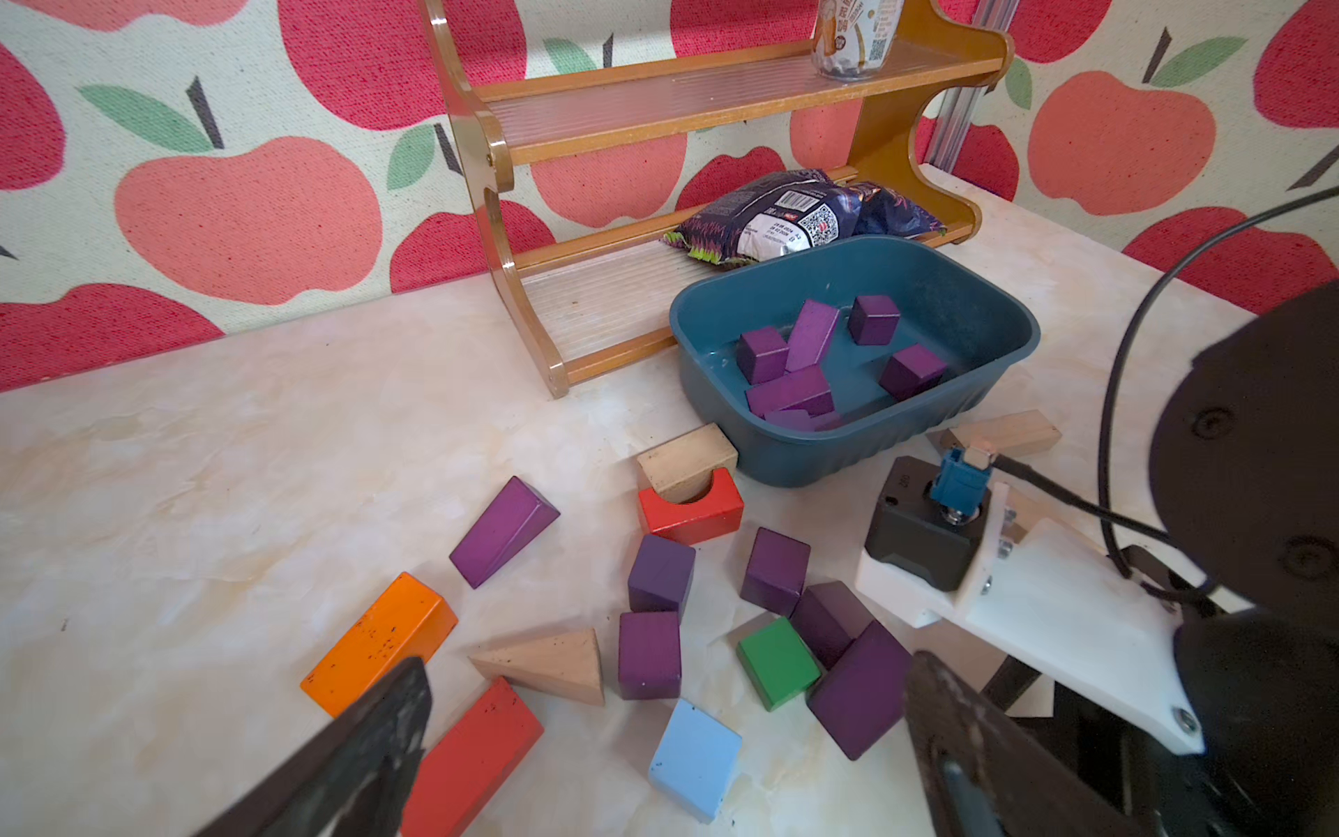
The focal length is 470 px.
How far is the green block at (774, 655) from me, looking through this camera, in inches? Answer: About 9.1 inches.
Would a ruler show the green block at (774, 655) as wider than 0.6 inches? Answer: yes
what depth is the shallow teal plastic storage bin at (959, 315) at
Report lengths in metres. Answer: Roughly 0.372 metres from the viewpoint.
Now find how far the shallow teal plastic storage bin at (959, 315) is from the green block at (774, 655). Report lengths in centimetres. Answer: They're about 29.4 centimetres apart.
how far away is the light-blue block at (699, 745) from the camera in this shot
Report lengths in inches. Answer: Depth: 7.7 inches.
